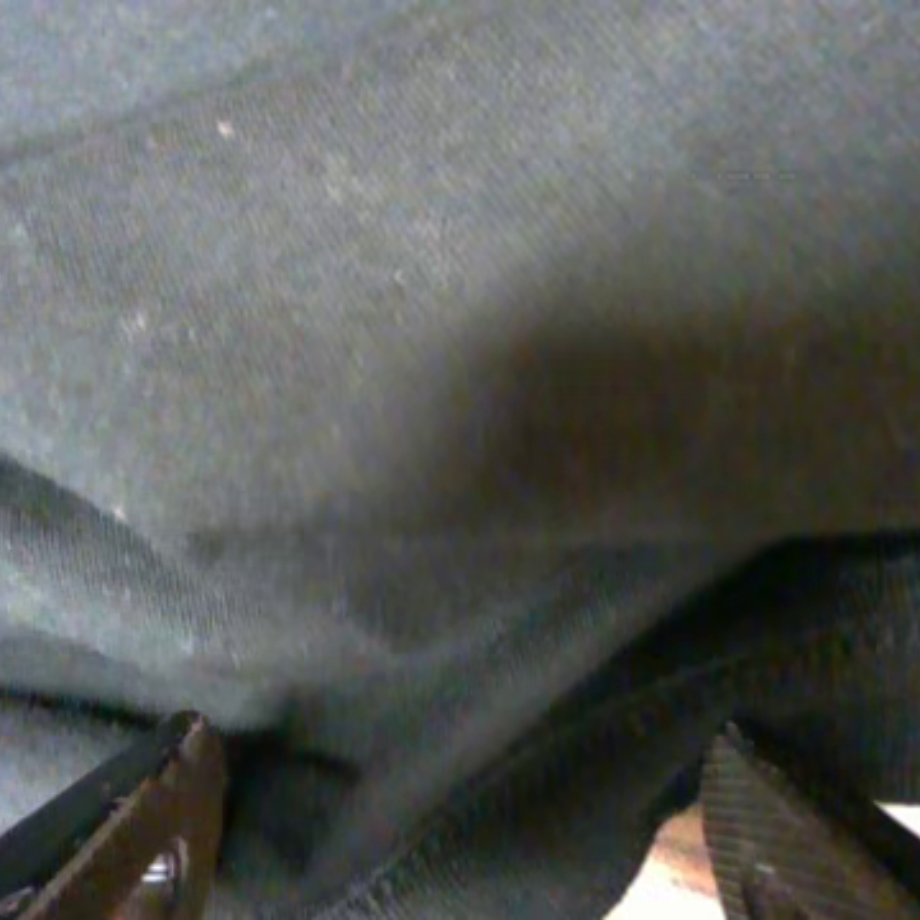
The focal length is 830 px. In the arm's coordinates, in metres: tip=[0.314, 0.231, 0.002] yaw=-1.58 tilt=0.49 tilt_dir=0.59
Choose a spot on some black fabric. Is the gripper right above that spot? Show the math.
Black fabric: pixel (328, 497)
Where the gripper would land: (458, 760)
Gap right in the picture ≈ -0.010 m
Gap up in the picture ≈ 0.031 m
Picture right, in the arm's axes = (cos(yaw), sin(yaw)) = (cos(-1.58), sin(-1.58)) = (-0.009, -1.000)
Picture up, in the arm's axes = (-sin(yaw), cos(yaw)) = (1.000, -0.009)
Move = gap right * picture right + gap up * picture up = -0.010 * (-0.009, -1.000) + 0.031 * (1.000, -0.009) = (0.031, 0.010) m
Target = tip + move = (0.314, 0.231) + (0.031, 0.010) = (0.345, 0.241) m
Distance to move = sqrt(0.031^2 + 0.010^2) = 0.033 m
Lined up (within 0.02 m)? 0.033 >= 0.02, so no
